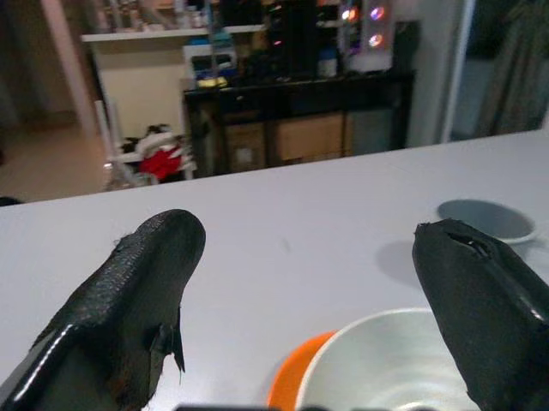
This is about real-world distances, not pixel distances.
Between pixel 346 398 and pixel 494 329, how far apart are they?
0.167 metres

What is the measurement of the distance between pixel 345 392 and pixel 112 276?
0.189 m

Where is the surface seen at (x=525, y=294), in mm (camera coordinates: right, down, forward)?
(45, 16, 64)

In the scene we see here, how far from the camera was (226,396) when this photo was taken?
246 mm

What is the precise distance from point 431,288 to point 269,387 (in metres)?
0.200

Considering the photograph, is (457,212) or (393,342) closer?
(393,342)

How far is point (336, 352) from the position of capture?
0.212 m

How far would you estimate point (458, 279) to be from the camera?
79 mm

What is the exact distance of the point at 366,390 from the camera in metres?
0.215

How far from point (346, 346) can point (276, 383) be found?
0.175 ft

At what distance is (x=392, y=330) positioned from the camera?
0.739 ft

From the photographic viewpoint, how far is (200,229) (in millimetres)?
98

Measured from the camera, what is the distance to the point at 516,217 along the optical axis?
320 mm

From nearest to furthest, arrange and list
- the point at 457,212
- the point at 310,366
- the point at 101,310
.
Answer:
1. the point at 101,310
2. the point at 310,366
3. the point at 457,212

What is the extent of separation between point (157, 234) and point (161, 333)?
0.070 feet

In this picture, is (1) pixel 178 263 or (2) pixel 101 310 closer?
(2) pixel 101 310

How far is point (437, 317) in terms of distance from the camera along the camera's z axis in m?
0.089

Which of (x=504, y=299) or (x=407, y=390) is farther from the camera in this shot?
(x=407, y=390)

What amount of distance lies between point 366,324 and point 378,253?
7.29 inches

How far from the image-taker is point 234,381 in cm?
25.7

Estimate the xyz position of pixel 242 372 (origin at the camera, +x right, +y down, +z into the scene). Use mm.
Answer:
(-27, 127, 264)

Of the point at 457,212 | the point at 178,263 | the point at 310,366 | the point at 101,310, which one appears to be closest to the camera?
the point at 101,310

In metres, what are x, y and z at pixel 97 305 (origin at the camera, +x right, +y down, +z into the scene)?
(-0.031, 0.017, 0.060)
